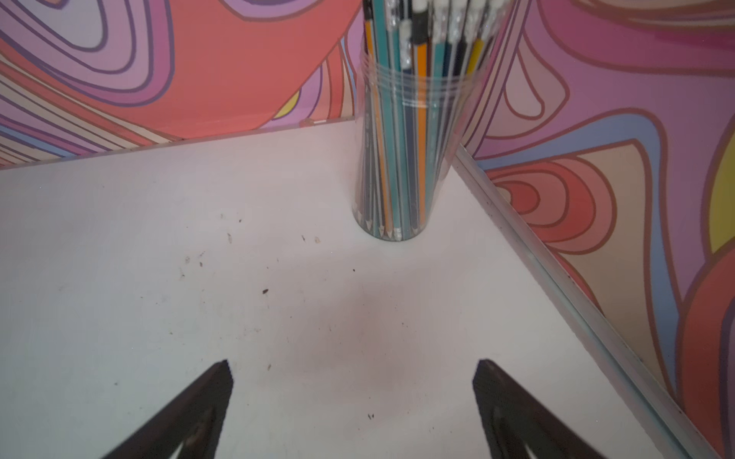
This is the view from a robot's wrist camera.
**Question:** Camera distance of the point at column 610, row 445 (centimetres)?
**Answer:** It's 17.6 centimetres away.

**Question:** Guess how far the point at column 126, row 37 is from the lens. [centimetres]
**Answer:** 29.0 centimetres, roughly.

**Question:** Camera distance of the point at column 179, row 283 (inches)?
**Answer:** Its depth is about 9.3 inches.

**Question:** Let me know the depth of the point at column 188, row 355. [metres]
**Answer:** Looks like 0.200 metres.

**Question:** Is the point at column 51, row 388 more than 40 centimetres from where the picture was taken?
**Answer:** no

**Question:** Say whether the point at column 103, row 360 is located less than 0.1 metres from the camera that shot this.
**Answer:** no

